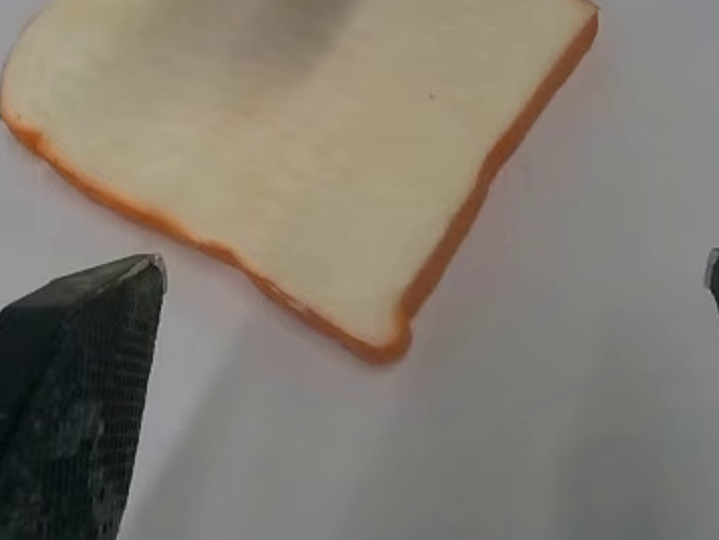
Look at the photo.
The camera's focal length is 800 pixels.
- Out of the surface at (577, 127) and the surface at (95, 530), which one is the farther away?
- Probably the surface at (577, 127).
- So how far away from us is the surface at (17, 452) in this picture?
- Its depth is about 6.5 cm.
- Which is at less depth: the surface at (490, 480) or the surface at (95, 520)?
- The closer one is the surface at (95, 520).
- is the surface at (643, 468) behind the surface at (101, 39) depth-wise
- no
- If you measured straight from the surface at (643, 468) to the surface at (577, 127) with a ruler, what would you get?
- Around 8.6 cm.
